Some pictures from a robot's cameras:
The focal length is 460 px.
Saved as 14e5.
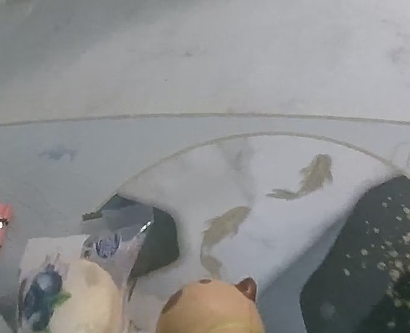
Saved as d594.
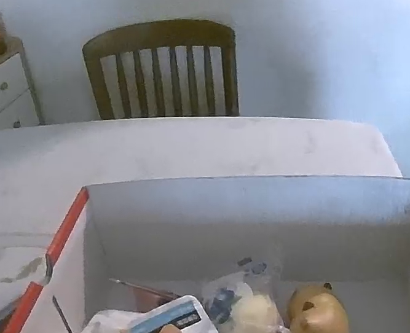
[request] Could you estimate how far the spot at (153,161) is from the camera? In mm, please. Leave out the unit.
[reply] 618
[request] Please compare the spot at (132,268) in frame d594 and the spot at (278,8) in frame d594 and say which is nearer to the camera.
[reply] spot at (132,268) in frame d594
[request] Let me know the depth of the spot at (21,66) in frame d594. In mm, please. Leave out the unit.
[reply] 1394
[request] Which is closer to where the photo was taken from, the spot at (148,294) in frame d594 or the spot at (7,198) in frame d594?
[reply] spot at (148,294) in frame d594
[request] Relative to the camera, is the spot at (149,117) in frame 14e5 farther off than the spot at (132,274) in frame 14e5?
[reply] yes
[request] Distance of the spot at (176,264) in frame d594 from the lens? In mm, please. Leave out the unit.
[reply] 398
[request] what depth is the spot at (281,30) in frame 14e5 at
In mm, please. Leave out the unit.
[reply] 428
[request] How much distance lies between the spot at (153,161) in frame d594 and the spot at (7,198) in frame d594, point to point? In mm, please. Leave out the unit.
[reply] 208
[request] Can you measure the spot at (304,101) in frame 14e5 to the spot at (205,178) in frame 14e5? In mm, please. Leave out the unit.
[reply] 105
